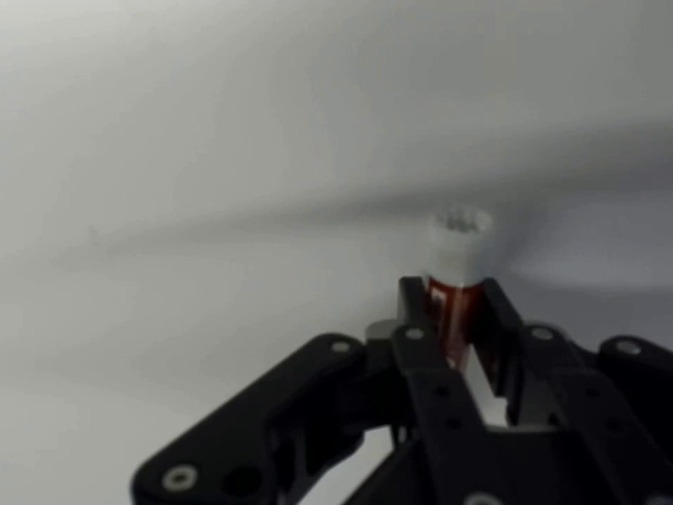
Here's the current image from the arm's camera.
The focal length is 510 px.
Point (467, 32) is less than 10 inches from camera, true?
yes
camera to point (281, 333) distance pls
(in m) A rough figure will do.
0.21 meters
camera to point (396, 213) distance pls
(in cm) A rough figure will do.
19 centimeters
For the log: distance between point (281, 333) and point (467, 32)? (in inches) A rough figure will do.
5 inches
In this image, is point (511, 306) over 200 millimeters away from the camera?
no
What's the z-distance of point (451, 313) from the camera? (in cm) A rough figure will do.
16 centimeters
